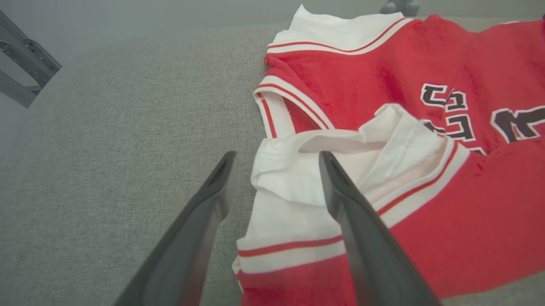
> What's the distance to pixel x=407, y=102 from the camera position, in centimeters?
16.4 cm
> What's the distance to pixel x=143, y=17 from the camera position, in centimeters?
51.5 cm
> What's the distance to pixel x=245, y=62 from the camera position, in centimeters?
22.3 cm
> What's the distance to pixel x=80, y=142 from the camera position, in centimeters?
18.4 cm
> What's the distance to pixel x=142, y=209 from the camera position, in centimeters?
14.8 cm
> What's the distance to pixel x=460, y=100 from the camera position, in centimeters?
18.2 cm
